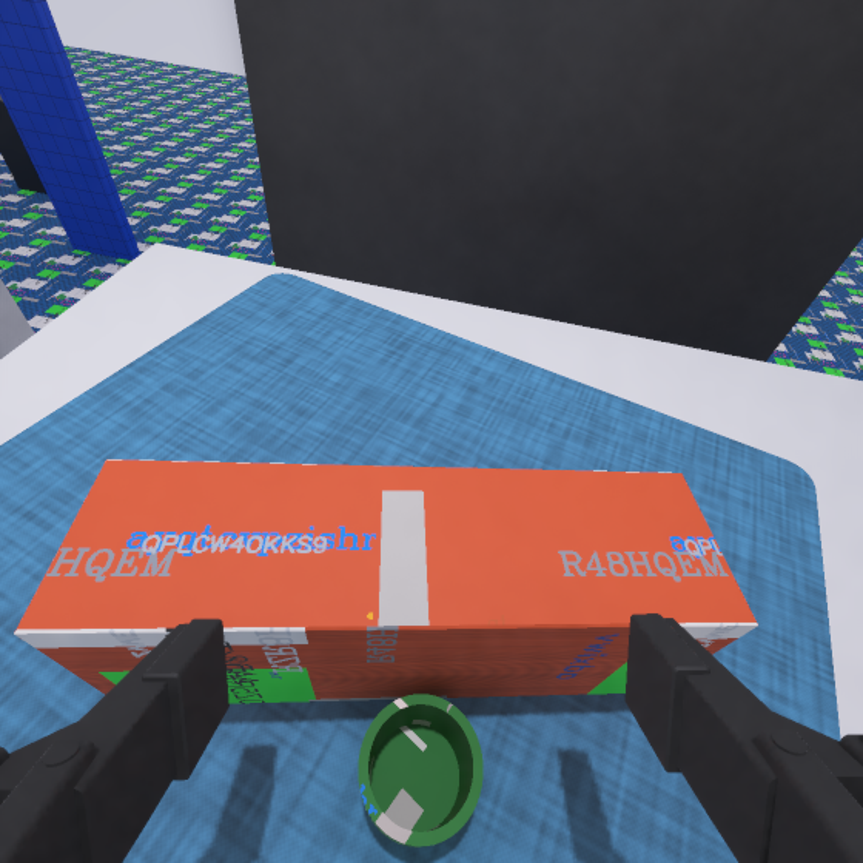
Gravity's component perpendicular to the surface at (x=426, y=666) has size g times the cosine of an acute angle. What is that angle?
about 90 deg
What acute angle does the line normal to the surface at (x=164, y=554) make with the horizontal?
about 90 deg
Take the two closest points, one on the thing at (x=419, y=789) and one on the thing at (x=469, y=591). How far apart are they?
about 5 mm
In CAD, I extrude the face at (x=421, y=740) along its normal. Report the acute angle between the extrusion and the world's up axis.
about 0 deg
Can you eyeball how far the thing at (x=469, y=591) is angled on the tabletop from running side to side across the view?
about 3 deg
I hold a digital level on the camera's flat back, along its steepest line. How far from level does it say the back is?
about 43 deg
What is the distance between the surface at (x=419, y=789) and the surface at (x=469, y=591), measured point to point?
about 89 mm
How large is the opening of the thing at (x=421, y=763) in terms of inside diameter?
about 35 mm
